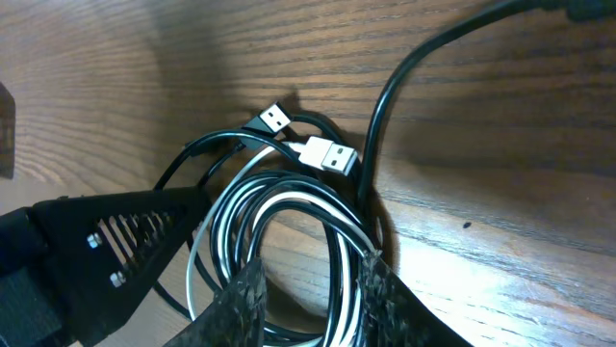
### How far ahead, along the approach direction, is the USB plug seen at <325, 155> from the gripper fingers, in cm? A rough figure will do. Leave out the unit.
6

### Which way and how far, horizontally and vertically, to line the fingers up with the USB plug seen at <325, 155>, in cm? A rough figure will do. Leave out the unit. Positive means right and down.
[1, -2]

